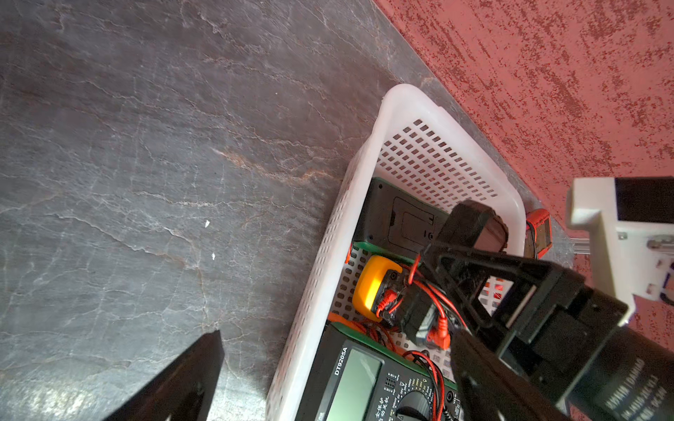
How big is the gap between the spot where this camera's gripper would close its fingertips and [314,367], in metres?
0.120

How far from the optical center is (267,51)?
10.24 inches

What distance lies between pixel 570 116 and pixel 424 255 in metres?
0.436

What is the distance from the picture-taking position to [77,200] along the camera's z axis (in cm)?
17.7

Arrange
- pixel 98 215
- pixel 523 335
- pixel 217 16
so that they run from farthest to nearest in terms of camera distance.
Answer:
1. pixel 217 16
2. pixel 98 215
3. pixel 523 335

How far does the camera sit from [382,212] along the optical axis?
26.8 centimetres

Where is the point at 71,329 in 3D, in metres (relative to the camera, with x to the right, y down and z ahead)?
(-0.190, 0.082, 0.171)

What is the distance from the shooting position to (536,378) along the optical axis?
0.128 metres

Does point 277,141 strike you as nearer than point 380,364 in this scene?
No

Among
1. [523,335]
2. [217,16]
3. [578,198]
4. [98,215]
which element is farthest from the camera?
[217,16]

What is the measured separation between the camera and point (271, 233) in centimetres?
24.8

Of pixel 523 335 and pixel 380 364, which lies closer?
pixel 523 335

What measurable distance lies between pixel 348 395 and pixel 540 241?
1.669ft

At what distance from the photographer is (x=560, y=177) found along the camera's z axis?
21.01 inches

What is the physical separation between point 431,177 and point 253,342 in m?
0.271

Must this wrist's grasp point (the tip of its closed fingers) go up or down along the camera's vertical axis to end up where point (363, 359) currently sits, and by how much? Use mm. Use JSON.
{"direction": "down", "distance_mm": 67}

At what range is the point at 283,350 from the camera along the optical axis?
240mm

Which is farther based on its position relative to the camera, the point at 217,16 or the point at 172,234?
the point at 217,16

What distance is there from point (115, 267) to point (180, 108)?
136 mm

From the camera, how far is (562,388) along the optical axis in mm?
120

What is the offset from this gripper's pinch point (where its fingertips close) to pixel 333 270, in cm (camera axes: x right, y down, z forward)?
(-0.1, -1.1, 6.8)

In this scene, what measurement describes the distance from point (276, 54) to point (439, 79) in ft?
1.064

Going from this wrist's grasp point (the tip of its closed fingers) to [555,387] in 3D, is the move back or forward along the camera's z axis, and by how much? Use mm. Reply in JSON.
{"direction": "forward", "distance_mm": 26}

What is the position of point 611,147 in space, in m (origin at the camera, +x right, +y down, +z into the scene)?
(0.503, -0.104, 0.428)

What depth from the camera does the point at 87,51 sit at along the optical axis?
0.186 m

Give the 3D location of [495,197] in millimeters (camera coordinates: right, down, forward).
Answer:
(212, -14, 311)

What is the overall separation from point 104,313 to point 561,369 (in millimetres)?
299
